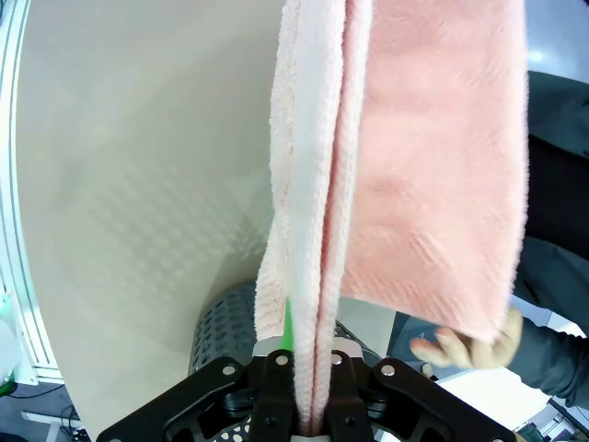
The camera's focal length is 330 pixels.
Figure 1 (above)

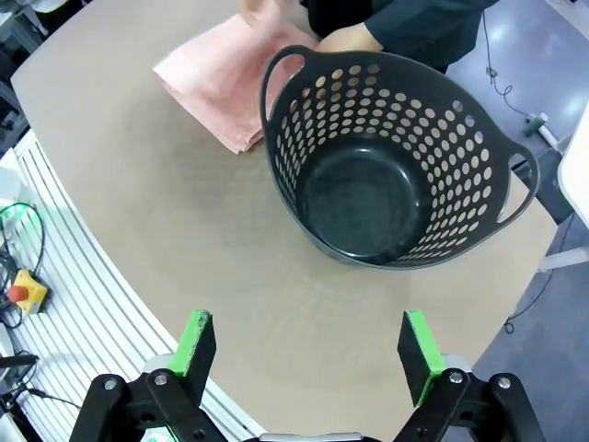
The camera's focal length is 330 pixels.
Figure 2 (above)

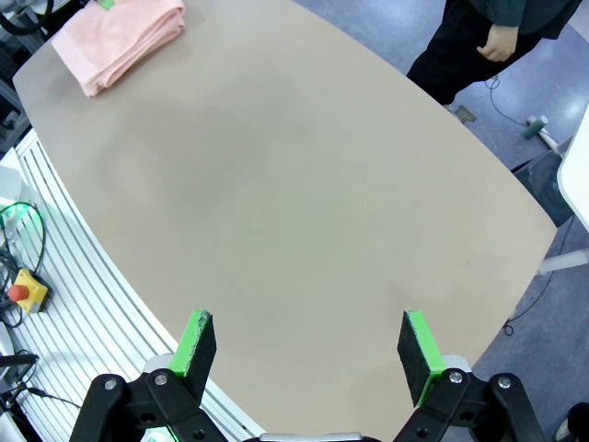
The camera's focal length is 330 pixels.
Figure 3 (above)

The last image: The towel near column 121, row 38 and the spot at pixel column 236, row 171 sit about three hundred eighty-nine millimetres from each other.
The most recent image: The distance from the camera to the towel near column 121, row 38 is five hundred thirty-two millimetres.
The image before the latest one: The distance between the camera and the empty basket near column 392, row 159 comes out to five hundred six millimetres.
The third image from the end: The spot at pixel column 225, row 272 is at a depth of four hundred fifty-eight millimetres.
